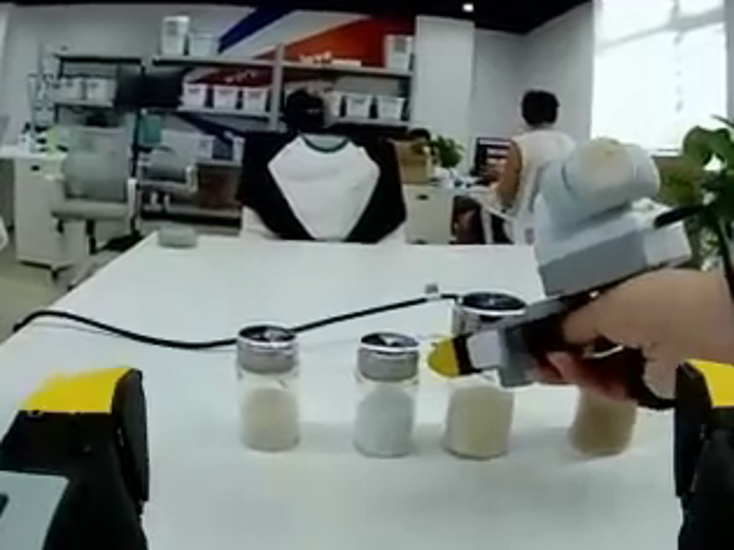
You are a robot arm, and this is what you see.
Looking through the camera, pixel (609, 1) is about 3.357 m away.
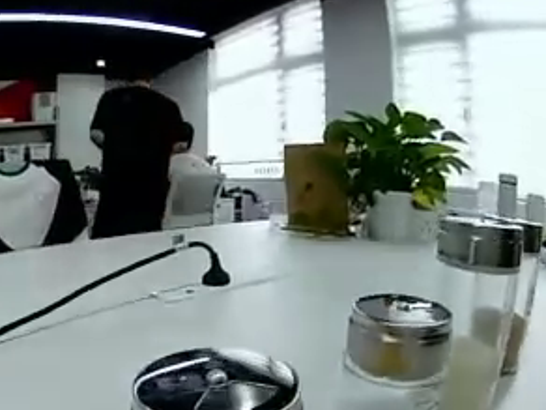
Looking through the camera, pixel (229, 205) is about 3.435 m away.
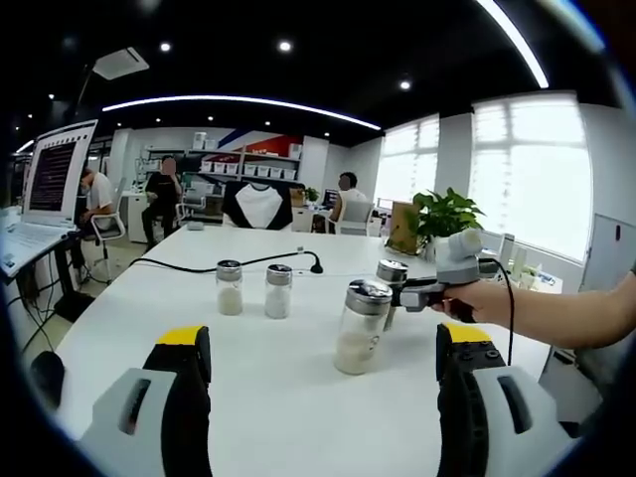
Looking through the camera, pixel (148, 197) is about 2.168 m away.
